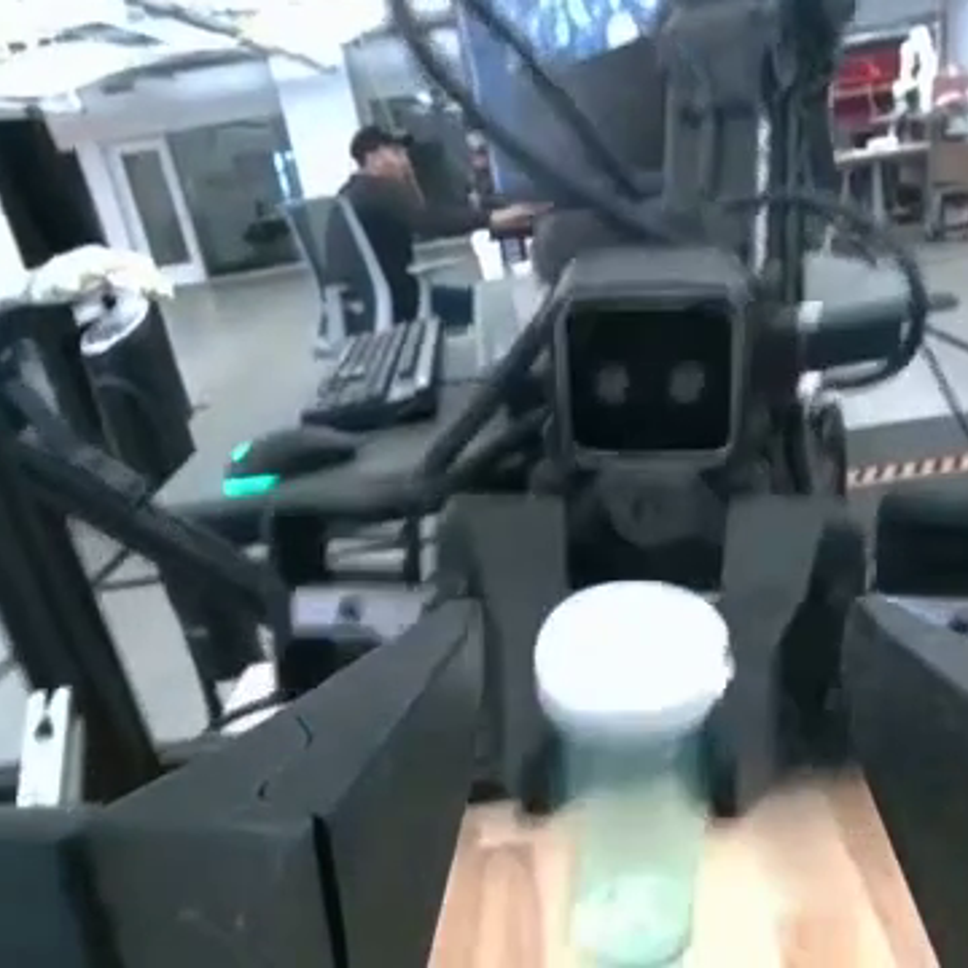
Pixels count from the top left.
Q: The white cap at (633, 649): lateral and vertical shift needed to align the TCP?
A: Left 0.4 cm, down 0.7 cm
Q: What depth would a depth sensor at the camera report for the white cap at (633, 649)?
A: 12.0 cm
